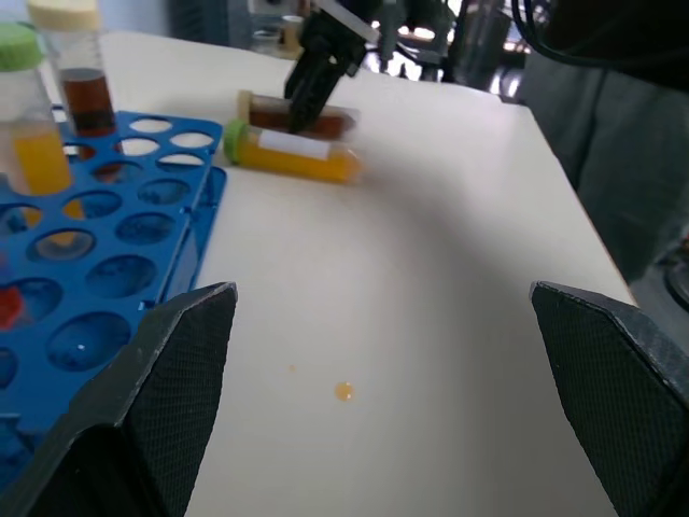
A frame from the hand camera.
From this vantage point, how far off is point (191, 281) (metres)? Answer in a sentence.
From the lens, point (191, 281) is about 0.234 meters away.
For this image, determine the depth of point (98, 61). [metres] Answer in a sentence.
Measured from the camera, point (98, 61) is 0.261 meters away.
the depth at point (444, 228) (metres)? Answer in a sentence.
Looking through the camera, point (444, 228) is about 0.322 meters away.
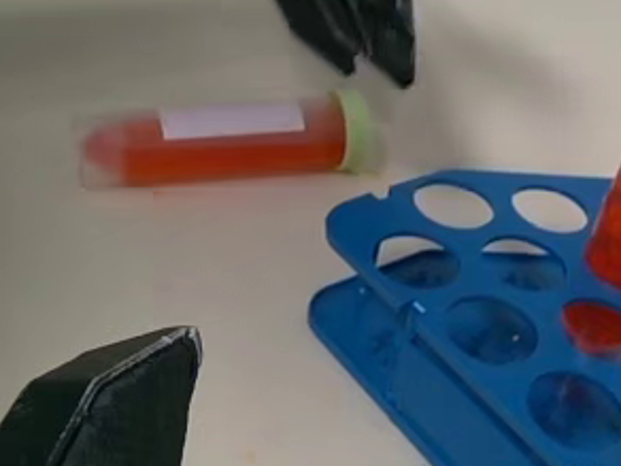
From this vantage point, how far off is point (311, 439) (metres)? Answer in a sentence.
From the lens, point (311, 439) is about 0.259 meters away.
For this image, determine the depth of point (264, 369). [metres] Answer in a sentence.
Measured from the camera, point (264, 369) is 0.279 meters away.
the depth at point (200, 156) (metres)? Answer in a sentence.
Looking through the camera, point (200, 156) is about 0.330 meters away.
